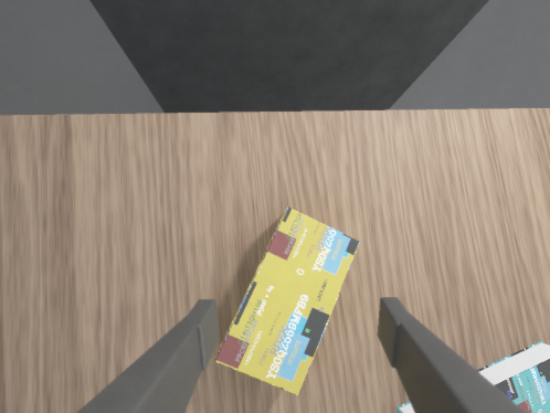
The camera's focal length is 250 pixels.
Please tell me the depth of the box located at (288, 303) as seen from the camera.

198 mm

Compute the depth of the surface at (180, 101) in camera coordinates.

791 mm

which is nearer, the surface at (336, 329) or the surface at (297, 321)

the surface at (297, 321)

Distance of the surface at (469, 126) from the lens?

280 mm

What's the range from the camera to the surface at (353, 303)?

234 mm

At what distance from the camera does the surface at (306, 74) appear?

700 mm

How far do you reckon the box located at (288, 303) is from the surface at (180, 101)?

763 mm

